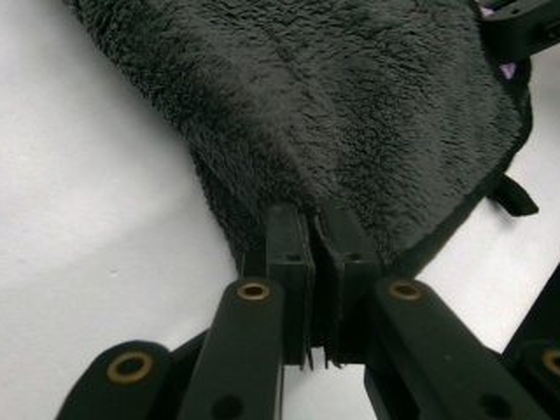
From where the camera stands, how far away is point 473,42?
0.167 meters

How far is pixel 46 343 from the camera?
0.347 feet

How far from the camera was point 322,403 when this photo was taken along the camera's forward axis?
12.7 cm

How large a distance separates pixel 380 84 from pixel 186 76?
74 mm

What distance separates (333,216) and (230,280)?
4.5 cm

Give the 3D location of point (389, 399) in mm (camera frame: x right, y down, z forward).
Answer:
(19, 33, 67)

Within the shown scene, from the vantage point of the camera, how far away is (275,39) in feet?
0.455

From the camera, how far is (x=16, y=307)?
0.106 m

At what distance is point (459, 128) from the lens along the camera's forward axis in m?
0.159

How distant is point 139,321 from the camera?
0.378ft

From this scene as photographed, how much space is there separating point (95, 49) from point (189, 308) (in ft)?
0.338

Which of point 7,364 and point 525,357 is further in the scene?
point 7,364

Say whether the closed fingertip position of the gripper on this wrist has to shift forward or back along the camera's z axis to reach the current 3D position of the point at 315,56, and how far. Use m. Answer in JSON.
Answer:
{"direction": "forward", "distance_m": 0.029}

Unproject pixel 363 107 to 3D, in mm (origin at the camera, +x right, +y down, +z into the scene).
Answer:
(31, -38, 142)

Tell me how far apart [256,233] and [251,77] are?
5.3 cm

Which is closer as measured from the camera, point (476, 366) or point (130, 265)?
point (476, 366)

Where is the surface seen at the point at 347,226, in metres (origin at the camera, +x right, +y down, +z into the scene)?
(0.016, 0.004, 0.089)

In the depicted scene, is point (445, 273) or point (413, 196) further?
point (445, 273)

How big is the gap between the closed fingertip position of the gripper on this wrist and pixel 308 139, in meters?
0.033

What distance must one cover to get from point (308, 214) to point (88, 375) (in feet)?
0.208

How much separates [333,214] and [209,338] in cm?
4.6

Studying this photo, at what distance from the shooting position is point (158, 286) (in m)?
0.121

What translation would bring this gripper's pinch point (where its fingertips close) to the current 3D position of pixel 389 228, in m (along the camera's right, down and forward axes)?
(0.029, -0.002, 0.008)

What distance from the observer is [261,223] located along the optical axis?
11.1 cm

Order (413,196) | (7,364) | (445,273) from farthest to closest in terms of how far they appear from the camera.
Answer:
(445,273) > (413,196) > (7,364)

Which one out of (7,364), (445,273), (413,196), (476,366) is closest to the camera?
(476,366)

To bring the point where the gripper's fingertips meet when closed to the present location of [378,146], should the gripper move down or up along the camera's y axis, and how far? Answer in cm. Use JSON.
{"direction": "up", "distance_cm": 3.1}
